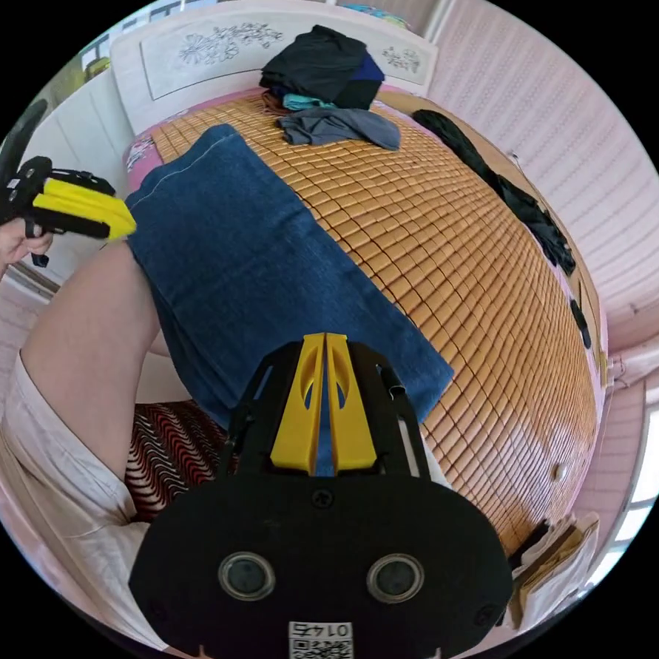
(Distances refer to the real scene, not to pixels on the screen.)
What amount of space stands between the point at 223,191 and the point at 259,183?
6.2 centimetres

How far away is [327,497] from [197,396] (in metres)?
0.255

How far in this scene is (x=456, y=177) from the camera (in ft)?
1.703

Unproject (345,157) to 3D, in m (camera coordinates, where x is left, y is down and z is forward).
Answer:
(-0.043, -0.440, 0.425)

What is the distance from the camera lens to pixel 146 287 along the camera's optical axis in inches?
10.30

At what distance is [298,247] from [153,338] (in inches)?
12.31

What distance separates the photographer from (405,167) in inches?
17.91

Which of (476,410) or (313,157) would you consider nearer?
(476,410)

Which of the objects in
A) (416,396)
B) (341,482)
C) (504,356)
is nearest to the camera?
(341,482)

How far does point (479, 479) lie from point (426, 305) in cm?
34.7

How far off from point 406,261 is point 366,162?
318 millimetres

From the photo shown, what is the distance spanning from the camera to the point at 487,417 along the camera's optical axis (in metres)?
0.300

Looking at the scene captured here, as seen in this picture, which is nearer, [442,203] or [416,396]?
[416,396]

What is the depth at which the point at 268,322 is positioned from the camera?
0.818 ft

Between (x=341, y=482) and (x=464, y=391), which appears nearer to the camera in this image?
(x=341, y=482)

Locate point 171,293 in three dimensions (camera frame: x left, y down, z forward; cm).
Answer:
(22.6, -5.4, 24.3)

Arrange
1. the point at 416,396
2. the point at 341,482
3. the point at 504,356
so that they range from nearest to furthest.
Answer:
the point at 341,482 → the point at 416,396 → the point at 504,356

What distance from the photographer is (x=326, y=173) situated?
0.387 m

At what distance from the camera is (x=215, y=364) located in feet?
0.762

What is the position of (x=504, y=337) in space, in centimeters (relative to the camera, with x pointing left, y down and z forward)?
(-38.6, 1.4, 36.2)

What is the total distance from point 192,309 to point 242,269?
0.285ft

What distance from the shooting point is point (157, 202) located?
0.253 meters

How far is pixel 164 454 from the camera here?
29.6cm
